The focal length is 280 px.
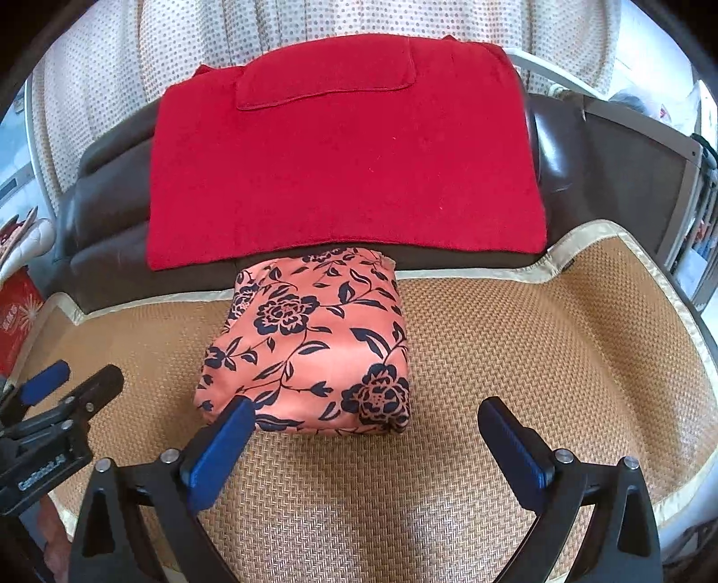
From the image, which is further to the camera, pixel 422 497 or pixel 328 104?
pixel 328 104

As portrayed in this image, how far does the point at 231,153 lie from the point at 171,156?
0.141 metres

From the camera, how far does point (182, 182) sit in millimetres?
377

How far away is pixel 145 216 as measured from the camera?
39.5 centimetres

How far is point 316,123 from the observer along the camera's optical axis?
35.7 centimetres

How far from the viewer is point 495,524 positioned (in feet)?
0.629

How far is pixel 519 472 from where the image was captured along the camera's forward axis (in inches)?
2.72

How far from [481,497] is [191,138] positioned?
2.226ft

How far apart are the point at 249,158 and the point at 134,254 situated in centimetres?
30.3

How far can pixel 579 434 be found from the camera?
0.246 meters

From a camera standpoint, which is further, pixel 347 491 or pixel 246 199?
pixel 246 199

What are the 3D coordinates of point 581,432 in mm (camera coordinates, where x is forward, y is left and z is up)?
(247, -281, -153)

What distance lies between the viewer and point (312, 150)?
370mm

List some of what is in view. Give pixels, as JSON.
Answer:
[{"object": "dotted curtain", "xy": [135, 67]}, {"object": "mat", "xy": [539, 359]}]

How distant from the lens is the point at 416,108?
344 mm

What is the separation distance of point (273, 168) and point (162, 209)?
0.232 m

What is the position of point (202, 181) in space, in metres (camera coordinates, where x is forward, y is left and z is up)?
(0.378, 0.274, 0.226)
